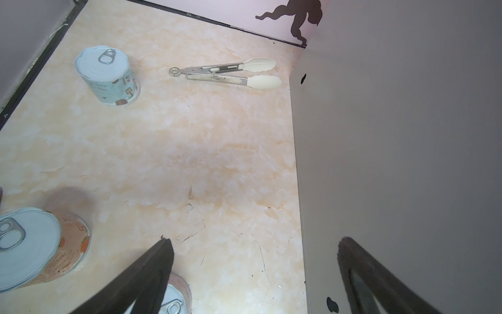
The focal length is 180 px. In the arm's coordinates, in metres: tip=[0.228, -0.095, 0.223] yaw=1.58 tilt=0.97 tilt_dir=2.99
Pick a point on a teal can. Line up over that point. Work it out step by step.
Teal can: at (102, 63)
Spot straight below the gripper: (221, 249)
Offset right in the picture ≈ -0.221 m
Offset up in the picture ≈ 0.253 m
Picture right, in the arm's axes = (cos(yaw), sin(yaw)) = (cos(1.58), sin(1.58)) = (-0.009, 1.000)
Picture up, in the arm's axes = (-sin(yaw), cos(yaw)) = (-1.000, -0.009)
Move = offset right × picture right + offset up × picture up = -0.221 × (-0.009, 1.000) + 0.253 × (-1.000, -0.009) = (-0.251, -0.223) m
New position = tip + move = (0.228, -0.095) + (-0.251, -0.223) = (-0.023, -0.318) m
Length of the move = √((-0.251)² + (-0.223)²) = 0.336 m
Lined up already (within 0.02 m)? 0.336 ≥ 0.02, so no
